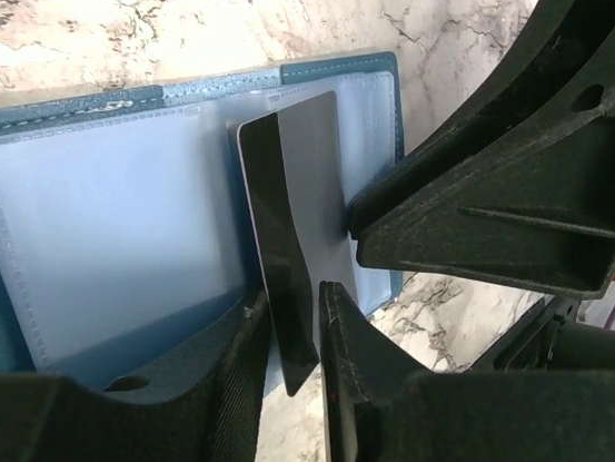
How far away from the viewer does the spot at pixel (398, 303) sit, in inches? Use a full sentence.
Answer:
Looking through the camera, the spot at pixel (398, 303) is about 8.9 inches away.
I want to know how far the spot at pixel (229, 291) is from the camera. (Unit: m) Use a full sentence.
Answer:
The range from the camera to the spot at pixel (229, 291) is 0.140 metres.
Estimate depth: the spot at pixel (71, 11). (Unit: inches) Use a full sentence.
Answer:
Measured from the camera, the spot at pixel (71, 11) is 4.2 inches away.
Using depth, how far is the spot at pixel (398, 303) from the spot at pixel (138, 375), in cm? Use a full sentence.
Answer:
The spot at pixel (398, 303) and the spot at pixel (138, 375) are 16.5 centimetres apart.
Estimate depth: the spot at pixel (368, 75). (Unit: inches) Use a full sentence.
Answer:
Relative to the camera, the spot at pixel (368, 75) sits at a depth of 6.9 inches.
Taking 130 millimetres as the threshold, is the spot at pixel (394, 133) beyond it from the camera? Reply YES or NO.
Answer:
YES
